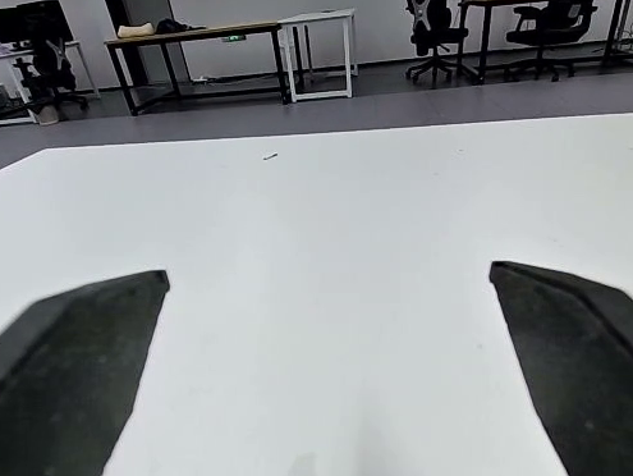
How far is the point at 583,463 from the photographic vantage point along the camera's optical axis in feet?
0.209

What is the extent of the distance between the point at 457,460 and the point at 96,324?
12.9cm

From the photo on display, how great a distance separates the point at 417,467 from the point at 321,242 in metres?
0.165

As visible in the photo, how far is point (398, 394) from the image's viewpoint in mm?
162

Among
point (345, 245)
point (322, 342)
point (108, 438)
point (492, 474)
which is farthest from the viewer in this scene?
point (345, 245)

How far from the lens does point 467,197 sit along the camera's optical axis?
0.315 m

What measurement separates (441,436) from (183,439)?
10.2cm

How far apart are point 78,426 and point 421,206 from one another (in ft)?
0.929

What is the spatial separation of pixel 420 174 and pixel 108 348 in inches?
12.96

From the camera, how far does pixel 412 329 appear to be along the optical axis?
0.638 ft

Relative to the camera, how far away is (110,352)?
70mm

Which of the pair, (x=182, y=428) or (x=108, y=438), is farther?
(x=182, y=428)

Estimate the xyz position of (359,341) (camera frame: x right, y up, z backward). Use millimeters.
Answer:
(22, -52, -191)

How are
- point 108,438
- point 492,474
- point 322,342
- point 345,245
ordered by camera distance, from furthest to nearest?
point 345,245 → point 322,342 → point 492,474 → point 108,438

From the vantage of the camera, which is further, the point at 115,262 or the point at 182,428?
the point at 115,262

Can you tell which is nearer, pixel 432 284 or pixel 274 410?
pixel 274 410

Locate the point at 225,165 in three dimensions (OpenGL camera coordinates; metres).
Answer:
(-0.102, 0.081, -0.438)

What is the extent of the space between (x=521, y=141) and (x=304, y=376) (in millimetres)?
353

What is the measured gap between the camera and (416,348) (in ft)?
0.602

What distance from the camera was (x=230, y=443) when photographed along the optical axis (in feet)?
0.489

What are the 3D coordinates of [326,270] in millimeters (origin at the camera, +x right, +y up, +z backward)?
(7, -21, -247)

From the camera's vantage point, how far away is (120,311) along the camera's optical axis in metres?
0.076

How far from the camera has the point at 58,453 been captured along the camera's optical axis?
0.177ft
